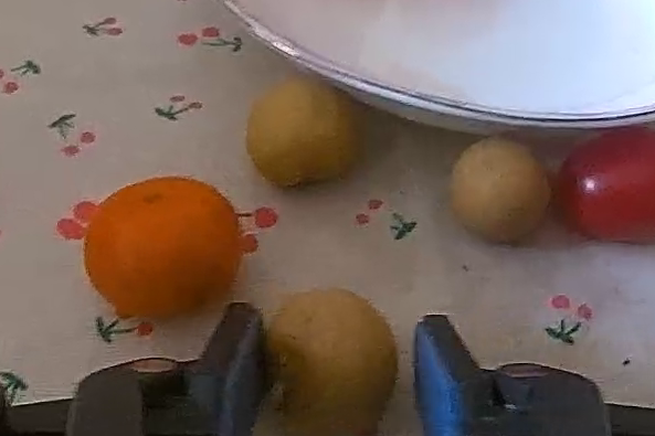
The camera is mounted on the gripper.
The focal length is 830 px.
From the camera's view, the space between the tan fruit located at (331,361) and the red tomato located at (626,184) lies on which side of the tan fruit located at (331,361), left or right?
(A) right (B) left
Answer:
(A)
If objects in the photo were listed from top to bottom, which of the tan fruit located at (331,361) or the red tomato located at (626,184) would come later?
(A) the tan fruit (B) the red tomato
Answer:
(A)
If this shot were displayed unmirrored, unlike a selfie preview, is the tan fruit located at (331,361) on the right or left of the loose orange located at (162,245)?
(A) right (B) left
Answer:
(A)
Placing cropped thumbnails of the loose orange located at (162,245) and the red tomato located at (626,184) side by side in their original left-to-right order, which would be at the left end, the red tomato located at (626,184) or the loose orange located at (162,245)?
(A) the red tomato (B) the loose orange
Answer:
(B)
